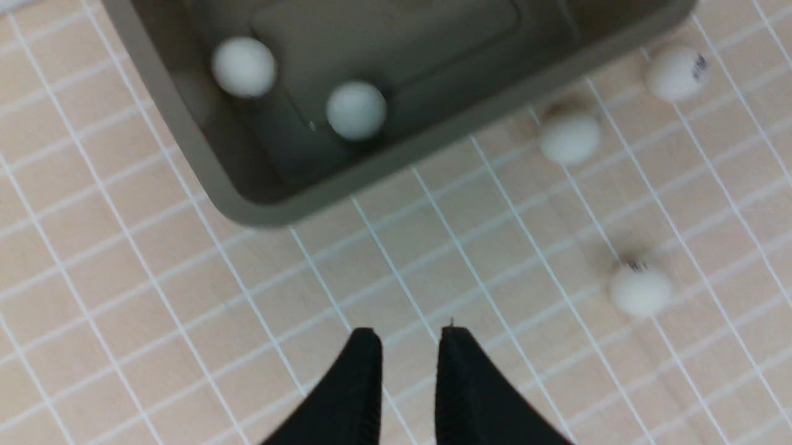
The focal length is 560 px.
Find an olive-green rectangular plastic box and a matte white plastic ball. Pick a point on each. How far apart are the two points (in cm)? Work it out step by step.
Olive-green rectangular plastic box: at (266, 213), depth: about 29.3 cm
Matte white plastic ball: at (570, 136), depth: about 36.9 cm
Gap across the image: about 18.9 cm
Depth gap = 36.9 - 29.3 = 7.6 cm
Distance = sqrt(gap across the image^2 + depth gap^2) = sqrt(18.9^2 + 7.6^2) = 20.4 cm
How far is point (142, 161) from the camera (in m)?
0.374
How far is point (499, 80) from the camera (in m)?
0.397
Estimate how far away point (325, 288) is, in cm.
38.0
